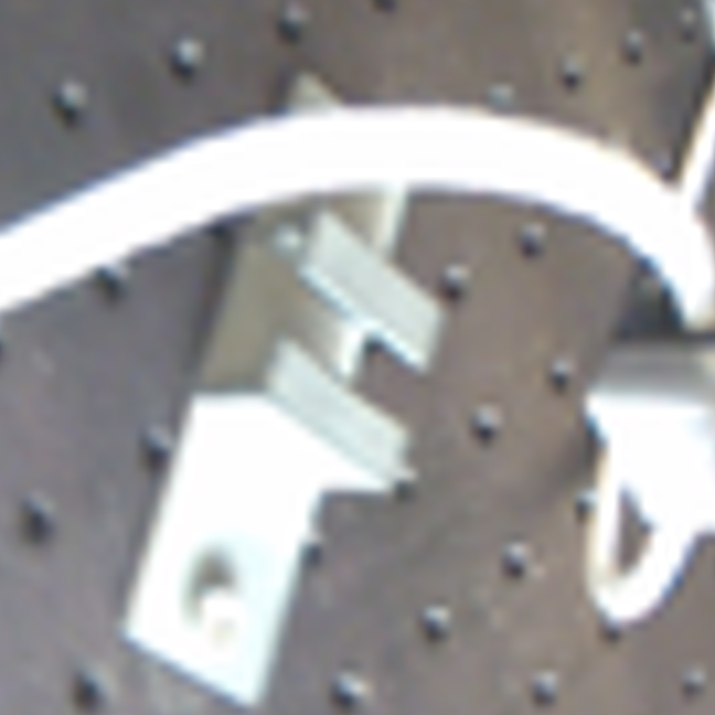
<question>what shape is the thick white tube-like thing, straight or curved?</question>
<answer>it's curved, arching over like a bow.</answer>
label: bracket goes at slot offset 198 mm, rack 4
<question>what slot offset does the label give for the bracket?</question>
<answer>the label gives a slot offset of 198 mm.</answer>
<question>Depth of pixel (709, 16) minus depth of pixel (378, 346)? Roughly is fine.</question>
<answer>7 centimeters</answer>
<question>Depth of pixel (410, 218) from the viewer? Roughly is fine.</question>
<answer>25 centimeters</answer>
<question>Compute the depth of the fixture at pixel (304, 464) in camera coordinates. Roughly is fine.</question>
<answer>21 centimeters</answer>
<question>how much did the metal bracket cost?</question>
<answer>i can't tell the price of the bracket from a photo.</answer>
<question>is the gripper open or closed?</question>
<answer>can't tell, no clear gripper in view</answer>
